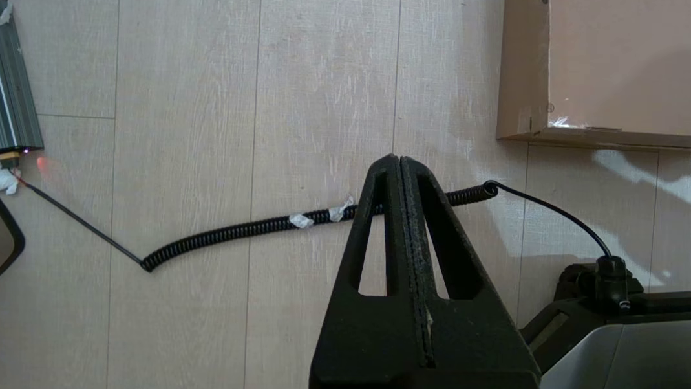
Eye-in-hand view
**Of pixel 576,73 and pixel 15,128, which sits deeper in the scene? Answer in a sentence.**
Given pixel 576,73 and pixel 15,128, the farther one from the lens is pixel 15,128.

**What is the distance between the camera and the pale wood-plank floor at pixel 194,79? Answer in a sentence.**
The pale wood-plank floor at pixel 194,79 has a depth from the camera of 613 millimetres.

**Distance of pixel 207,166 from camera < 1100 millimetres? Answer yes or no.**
Yes

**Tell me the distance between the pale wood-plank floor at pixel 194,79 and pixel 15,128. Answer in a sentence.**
In the real scene, the pale wood-plank floor at pixel 194,79 and pixel 15,128 are separated by 273 millimetres, point to point.

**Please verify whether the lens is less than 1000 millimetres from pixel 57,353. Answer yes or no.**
Yes

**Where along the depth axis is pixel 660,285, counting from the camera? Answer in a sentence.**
The distance from the camera to pixel 660,285 comes out to 636 millimetres.

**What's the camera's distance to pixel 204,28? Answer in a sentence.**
Pixel 204,28 appears at a camera distance of 602 millimetres.

